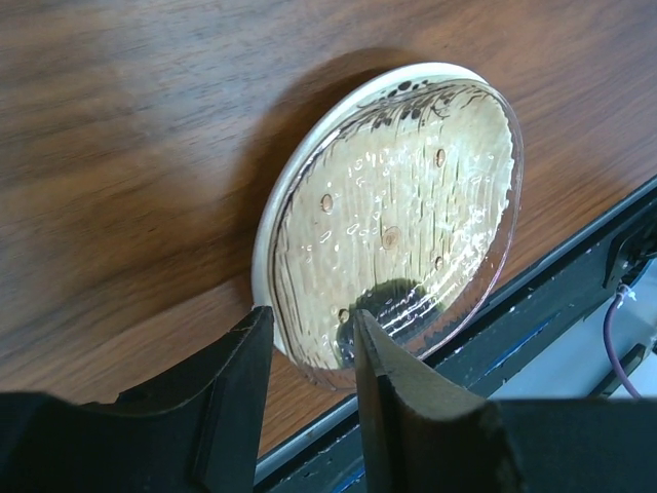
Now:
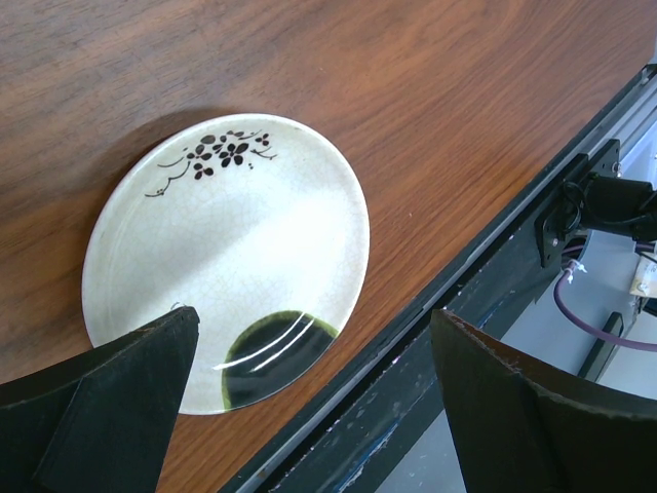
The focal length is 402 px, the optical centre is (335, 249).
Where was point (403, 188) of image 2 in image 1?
[524, 179]
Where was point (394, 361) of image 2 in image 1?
[456, 350]
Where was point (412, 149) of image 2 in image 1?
[545, 140]
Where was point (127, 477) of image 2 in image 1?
on the gripper
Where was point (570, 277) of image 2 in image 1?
[621, 302]
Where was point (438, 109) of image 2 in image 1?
[581, 103]
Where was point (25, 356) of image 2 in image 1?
[163, 277]
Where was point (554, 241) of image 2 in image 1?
[625, 264]
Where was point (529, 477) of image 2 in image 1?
on the gripper
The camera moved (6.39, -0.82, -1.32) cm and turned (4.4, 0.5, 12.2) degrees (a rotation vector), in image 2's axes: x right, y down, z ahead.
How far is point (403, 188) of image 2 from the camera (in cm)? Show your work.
Match in image 1: (524, 179)
Lens distortion: small
Without the rotation = (524, 179) rotated by (-4.4, -0.5, -12.2) degrees = (502, 173)
Shift in x = 502 - 403 = 99 px
Pixels from centre = 502 - 335 = 167 px
Depth = (focal length * move right - pixels from centre * move ahead) / shift = (402 * 6.39 - 167 * (-1.32)) / 99 = (2568.78 - (-220.44)) / 99 = 2789.22 / 99 = 28.2 cm
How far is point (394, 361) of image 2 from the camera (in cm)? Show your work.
Match in image 1: (456, 350)
Lens distortion: small
Without the rotation = (456, 350) rotated by (-4.4, -0.5, -12.2) degrees = (477, 355)
Shift in x = 477 - 394 = 83 px
Pixels from centre = 477 - 335 = 142 px
Depth = (focal length * move right - pixels from centre * move ahead) / shift = (402 * 6.39 - 142 * (-1.32)) / 83 = (2568.78 - (-187.44)) / 83 = 2756.22 / 83 = 33.2 cm
